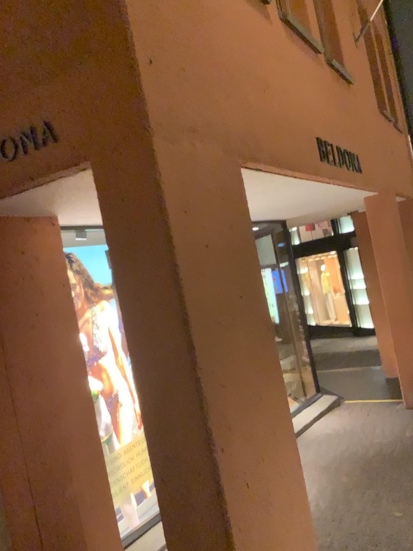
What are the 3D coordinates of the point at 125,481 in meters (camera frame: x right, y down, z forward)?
(-0.61, 1.56, 3.86)

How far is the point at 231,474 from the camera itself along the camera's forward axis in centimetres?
189

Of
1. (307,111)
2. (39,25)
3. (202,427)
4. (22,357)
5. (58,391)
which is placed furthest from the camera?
(307,111)

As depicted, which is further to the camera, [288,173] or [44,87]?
[288,173]

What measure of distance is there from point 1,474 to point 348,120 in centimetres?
403

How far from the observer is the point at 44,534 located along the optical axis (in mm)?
2546

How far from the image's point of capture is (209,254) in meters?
2.00

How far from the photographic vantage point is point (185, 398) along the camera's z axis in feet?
5.94

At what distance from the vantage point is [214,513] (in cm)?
181

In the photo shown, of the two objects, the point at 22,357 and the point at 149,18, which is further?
the point at 22,357

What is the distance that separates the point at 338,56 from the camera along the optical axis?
4873 millimetres

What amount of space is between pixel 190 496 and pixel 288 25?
10.1ft

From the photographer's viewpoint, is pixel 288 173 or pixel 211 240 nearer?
pixel 211 240

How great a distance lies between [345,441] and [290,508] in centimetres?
288

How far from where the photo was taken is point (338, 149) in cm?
425

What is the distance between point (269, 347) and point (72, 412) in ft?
4.04

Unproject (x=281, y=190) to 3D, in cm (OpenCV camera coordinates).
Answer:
(59, -68, 409)

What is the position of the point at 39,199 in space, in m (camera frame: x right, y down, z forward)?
(-0.81, -0.37, 2.48)

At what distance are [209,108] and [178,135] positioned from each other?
35cm

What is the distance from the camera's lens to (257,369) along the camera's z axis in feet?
7.13

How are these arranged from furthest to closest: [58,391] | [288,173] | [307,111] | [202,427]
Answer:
[307,111] → [288,173] → [58,391] → [202,427]

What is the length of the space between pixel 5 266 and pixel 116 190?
1.04m

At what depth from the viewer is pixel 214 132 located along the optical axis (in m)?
2.24
